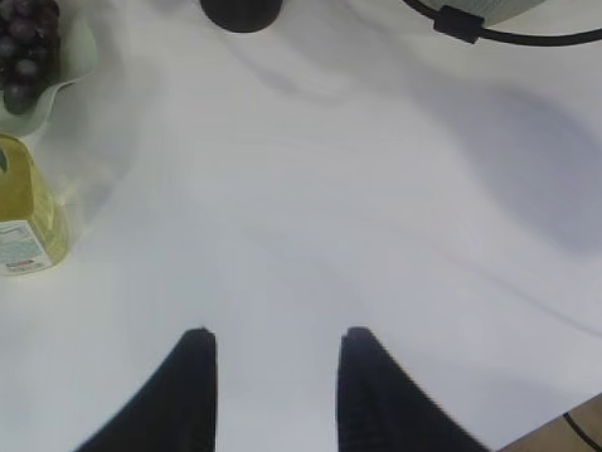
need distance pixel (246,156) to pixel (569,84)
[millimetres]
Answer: 335
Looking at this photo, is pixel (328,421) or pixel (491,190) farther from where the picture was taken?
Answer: pixel (491,190)
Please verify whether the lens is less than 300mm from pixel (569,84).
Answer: No.
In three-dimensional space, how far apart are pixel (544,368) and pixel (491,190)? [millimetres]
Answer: 159
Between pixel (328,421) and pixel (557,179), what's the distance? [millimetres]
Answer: 311
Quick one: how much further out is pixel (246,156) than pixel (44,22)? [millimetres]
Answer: 79
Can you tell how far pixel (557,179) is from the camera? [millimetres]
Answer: 594
